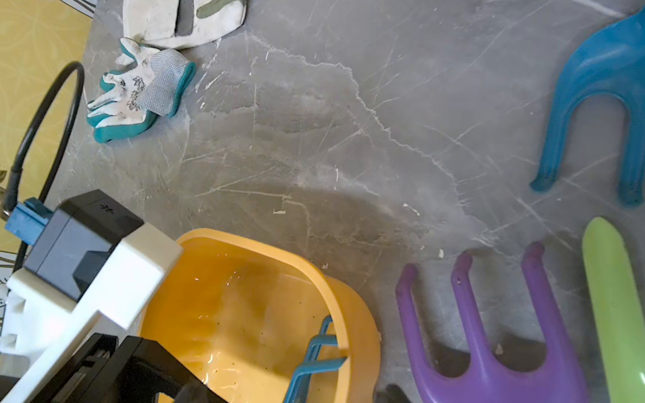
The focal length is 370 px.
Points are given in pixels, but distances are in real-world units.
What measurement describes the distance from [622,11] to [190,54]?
37.7 centimetres

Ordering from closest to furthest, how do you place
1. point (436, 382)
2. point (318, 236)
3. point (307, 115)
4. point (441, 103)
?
point (436, 382) < point (441, 103) < point (318, 236) < point (307, 115)

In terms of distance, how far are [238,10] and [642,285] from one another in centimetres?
36.5

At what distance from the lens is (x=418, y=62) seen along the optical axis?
261 mm

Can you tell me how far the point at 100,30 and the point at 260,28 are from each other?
39.6 cm

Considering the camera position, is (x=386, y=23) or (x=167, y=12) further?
(x=167, y=12)

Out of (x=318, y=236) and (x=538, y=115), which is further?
(x=318, y=236)

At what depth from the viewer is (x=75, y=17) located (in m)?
0.644

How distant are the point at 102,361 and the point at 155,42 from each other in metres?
0.381

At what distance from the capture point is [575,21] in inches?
8.60

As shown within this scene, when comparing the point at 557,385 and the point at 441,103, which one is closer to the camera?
the point at 557,385

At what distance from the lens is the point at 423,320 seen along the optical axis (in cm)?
22.3

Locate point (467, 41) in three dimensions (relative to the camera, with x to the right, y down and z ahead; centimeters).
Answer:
(9.1, -9.6, 24.6)

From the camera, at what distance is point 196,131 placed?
0.375 meters

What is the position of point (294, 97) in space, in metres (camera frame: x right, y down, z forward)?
(-0.025, -0.084, 0.313)

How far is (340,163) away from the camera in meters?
0.274

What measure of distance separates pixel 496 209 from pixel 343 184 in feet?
0.322

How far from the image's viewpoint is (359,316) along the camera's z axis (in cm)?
20.2

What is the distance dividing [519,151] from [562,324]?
8.7 centimetres

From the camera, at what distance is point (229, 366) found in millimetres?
282

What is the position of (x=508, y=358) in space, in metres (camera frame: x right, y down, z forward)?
(0.093, 0.074, 0.201)

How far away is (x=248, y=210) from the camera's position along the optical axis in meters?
0.313

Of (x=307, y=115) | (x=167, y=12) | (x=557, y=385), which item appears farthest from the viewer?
(x=167, y=12)
